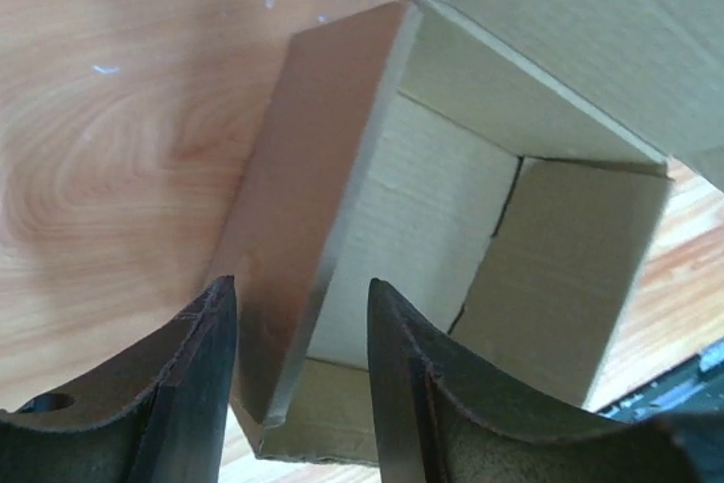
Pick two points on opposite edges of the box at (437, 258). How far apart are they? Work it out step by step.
Actual size: about 12.4 cm
Endpoints: (241, 188), (616, 322)
Size in the image = sqrt((616 - 241)^2 + (322 - 188)^2) = 398 px
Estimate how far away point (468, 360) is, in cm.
9.5
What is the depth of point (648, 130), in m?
0.161
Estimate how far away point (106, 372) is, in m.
0.087
